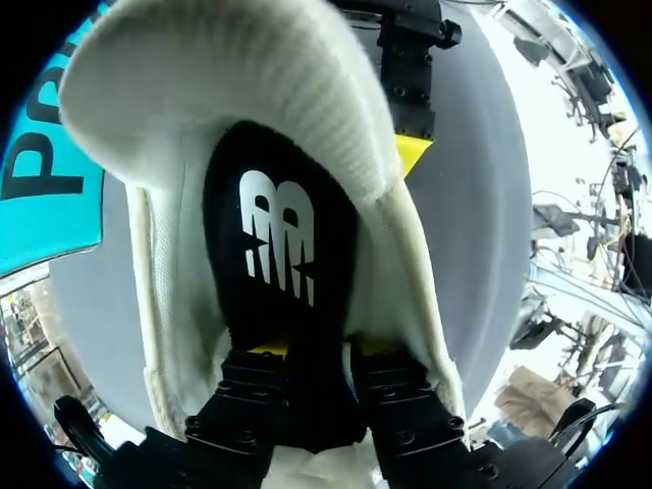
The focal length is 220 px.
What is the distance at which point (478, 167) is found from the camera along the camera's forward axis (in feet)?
0.389

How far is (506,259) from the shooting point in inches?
5.14

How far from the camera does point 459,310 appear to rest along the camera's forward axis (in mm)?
135

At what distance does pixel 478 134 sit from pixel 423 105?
95mm

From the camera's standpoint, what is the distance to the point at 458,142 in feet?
0.379

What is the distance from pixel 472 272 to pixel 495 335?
8.3 centimetres

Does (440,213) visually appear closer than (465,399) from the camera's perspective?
Yes

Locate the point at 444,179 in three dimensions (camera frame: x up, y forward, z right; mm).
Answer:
(46, 120, 77)

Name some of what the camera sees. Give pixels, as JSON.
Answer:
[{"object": "black insole", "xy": [280, 245]}, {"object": "shoe", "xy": [255, 91]}]

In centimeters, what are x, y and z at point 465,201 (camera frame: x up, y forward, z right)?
(3.3, 12.2, 9.4)

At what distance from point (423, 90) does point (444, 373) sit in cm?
11.4

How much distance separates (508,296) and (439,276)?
0.294ft

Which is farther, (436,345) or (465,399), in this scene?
(465,399)

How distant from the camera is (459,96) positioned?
10.9cm

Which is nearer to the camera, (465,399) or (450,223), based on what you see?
(450,223)

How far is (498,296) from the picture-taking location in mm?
136

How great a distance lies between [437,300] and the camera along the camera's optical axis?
0.434 ft

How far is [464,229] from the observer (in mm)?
125
